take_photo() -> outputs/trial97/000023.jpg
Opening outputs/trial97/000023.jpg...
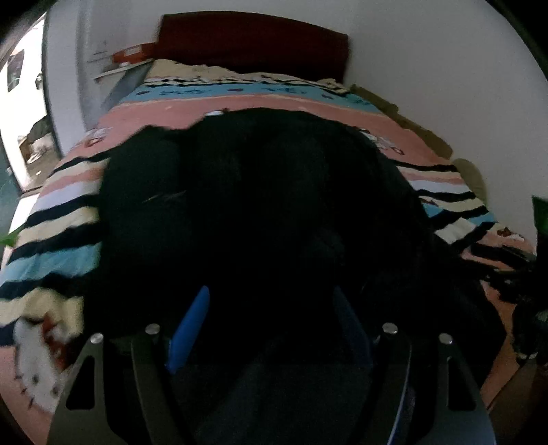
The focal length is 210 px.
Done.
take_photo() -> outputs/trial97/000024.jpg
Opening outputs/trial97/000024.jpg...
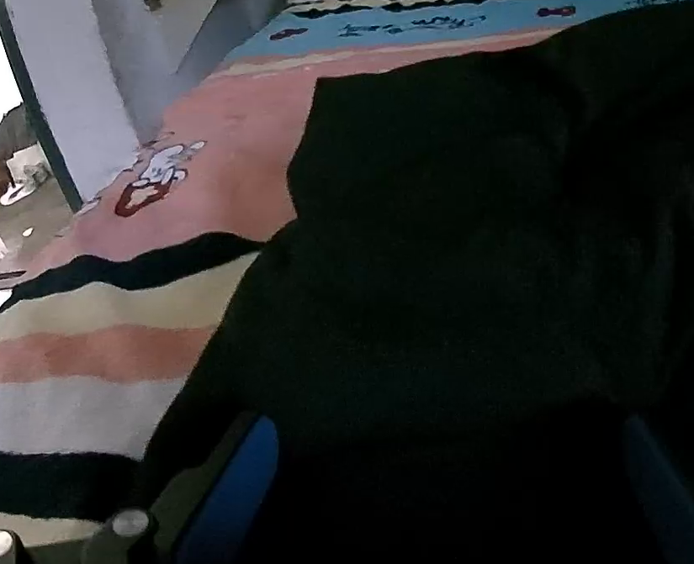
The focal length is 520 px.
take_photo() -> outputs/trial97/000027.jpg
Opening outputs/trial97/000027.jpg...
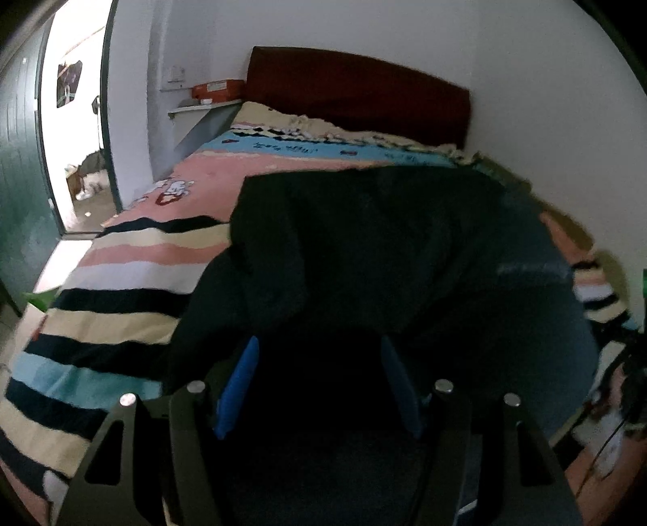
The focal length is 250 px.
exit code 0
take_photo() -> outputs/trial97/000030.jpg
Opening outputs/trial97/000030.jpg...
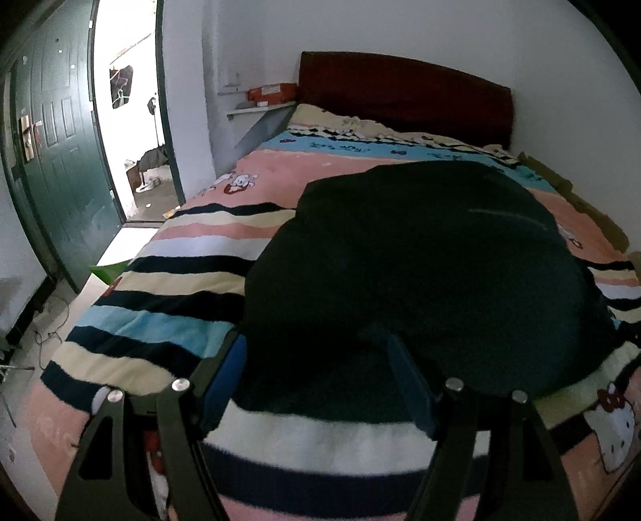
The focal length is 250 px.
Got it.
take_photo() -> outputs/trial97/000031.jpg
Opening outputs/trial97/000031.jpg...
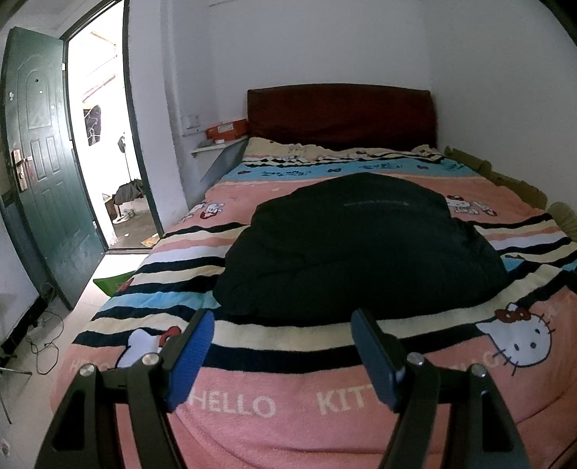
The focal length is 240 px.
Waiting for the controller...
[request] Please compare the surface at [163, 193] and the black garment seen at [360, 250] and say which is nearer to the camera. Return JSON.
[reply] {"estimate": "black garment seen at [360, 250]"}
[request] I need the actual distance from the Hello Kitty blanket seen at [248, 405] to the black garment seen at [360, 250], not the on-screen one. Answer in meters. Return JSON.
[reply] {"estimate_m": 0.238}
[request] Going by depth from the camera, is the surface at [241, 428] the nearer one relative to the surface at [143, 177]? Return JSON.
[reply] {"estimate": true}
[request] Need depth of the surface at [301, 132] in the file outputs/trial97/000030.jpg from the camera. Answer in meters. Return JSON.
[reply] {"estimate_m": 1.131}
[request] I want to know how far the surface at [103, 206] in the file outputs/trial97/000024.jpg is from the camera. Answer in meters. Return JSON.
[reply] {"estimate_m": 0.459}
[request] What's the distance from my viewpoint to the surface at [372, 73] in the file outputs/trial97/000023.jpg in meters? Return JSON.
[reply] {"estimate_m": 1.050}
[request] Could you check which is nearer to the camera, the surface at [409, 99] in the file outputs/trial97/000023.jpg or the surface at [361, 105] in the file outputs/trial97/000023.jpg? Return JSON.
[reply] {"estimate": "surface at [409, 99] in the file outputs/trial97/000023.jpg"}
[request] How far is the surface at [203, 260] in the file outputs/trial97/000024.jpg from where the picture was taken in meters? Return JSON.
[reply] {"estimate_m": 0.325}
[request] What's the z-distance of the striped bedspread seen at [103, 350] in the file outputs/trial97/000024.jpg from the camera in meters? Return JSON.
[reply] {"estimate_m": 0.284}
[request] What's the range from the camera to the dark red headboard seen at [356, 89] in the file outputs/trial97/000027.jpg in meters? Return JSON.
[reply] {"estimate_m": 1.154}
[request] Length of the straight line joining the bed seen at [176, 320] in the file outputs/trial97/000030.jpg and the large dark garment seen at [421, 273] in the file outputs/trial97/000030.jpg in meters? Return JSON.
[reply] {"estimate_m": 0.268}
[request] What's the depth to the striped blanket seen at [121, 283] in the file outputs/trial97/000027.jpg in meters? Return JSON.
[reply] {"estimate_m": 0.245}
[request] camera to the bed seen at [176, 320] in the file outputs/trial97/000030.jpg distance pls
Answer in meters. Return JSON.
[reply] {"estimate_m": 0.257}
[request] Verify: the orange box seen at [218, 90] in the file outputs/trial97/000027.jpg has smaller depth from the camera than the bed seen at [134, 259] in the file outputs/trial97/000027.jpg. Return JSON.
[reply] {"estimate": false}
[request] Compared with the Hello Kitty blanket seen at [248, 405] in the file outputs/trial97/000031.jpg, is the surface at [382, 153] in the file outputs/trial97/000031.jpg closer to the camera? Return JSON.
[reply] {"estimate": false}
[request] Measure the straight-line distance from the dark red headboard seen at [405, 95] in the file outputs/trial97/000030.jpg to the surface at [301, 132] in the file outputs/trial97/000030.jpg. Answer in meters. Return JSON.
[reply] {"estimate_m": 0.701}
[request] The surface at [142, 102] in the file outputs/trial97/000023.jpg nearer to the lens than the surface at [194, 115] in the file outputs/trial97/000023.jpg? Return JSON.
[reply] {"estimate": false}
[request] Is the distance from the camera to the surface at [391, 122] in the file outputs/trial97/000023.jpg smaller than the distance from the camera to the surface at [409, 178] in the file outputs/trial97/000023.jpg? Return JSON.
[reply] {"estimate": false}
